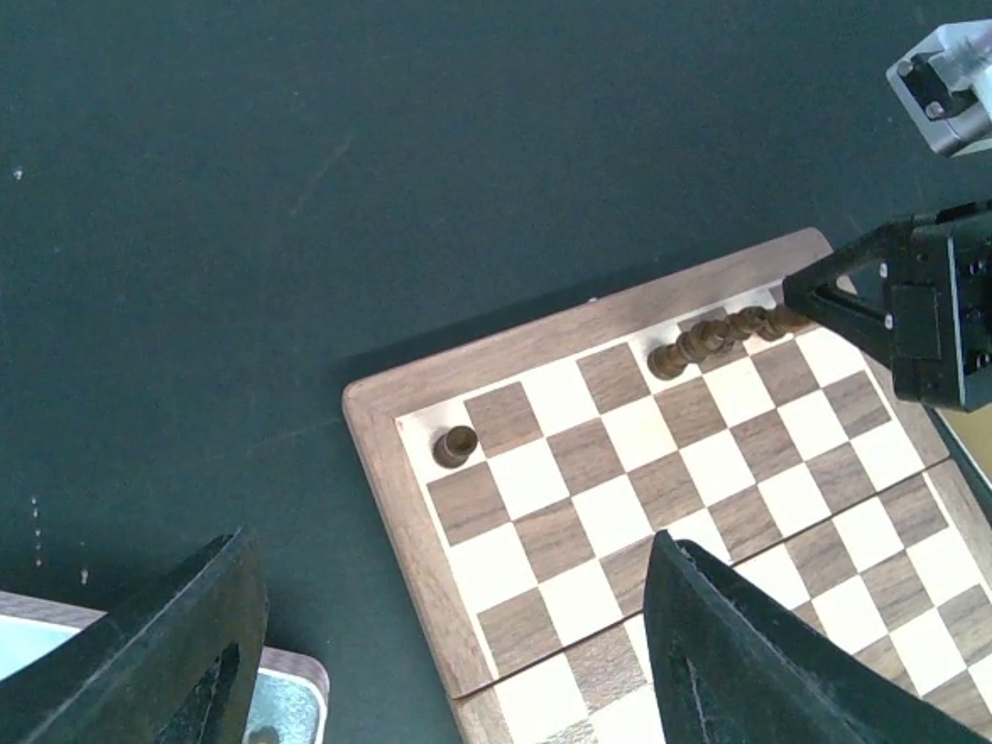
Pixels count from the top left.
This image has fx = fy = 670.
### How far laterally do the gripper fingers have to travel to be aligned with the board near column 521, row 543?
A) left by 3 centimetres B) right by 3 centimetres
B)

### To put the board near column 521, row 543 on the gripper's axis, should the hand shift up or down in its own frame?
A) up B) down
B)

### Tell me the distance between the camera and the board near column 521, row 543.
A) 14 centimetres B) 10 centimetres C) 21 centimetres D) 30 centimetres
D)

